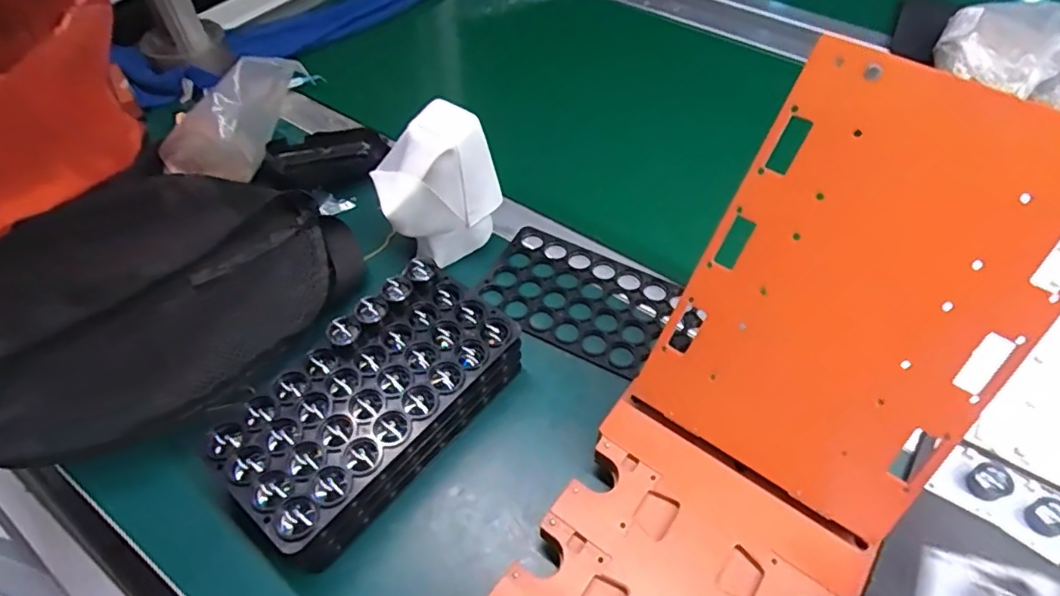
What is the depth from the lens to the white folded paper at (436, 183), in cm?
47.0
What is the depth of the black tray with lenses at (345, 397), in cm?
39.0
